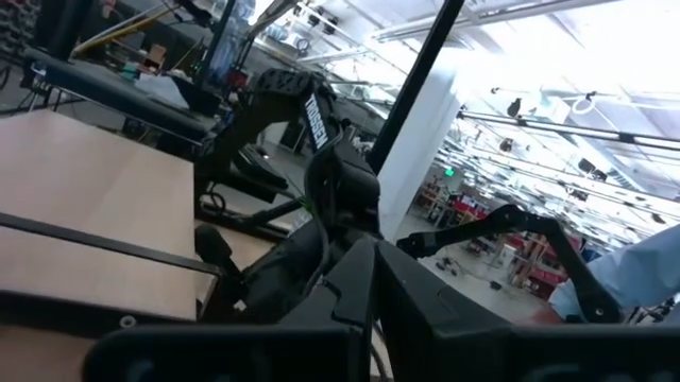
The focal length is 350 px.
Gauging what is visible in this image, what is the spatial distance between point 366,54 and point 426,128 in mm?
1137

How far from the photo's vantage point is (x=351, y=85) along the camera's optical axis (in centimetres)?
399.7

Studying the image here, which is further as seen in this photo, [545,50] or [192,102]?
[545,50]

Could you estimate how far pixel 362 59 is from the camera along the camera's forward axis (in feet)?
12.833

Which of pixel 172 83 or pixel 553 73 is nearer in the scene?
pixel 172 83

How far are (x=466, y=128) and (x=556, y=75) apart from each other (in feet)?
3.308

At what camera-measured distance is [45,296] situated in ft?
0.566

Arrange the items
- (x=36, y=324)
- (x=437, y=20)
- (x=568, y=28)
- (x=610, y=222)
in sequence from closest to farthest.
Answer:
1. (x=36, y=324)
2. (x=437, y=20)
3. (x=568, y=28)
4. (x=610, y=222)

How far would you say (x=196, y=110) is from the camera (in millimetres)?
1123

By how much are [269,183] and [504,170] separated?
141.53 inches

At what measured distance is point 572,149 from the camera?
3.702 metres

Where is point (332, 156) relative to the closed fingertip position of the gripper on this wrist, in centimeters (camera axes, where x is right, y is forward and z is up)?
(-2.2, 25.3, 5.8)

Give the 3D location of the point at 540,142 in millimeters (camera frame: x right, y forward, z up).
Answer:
(2170, 3761, 565)

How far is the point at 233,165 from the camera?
3.382ft

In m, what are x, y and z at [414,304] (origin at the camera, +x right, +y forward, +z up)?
(0.014, 0.065, -0.021)

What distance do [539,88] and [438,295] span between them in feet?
13.097

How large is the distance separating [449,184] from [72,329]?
13.735ft

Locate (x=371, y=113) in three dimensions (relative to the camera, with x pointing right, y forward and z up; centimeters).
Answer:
(32.2, 394.3, 92.8)

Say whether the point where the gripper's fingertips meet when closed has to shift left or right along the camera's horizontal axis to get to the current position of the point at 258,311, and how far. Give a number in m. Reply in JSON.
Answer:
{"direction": "left", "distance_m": 0.085}

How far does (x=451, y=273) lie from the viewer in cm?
362.6

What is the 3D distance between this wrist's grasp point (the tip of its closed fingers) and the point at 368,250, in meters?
0.016

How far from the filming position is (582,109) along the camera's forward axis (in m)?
3.209

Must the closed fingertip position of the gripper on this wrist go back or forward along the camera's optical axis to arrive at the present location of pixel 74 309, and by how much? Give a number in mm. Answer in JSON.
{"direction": "forward", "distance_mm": 69}

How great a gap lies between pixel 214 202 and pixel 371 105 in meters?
3.396

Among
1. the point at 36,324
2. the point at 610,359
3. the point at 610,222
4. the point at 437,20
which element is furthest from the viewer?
the point at 610,222

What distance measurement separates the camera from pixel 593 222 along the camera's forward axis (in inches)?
150.32

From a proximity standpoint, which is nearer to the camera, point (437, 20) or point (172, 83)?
point (437, 20)
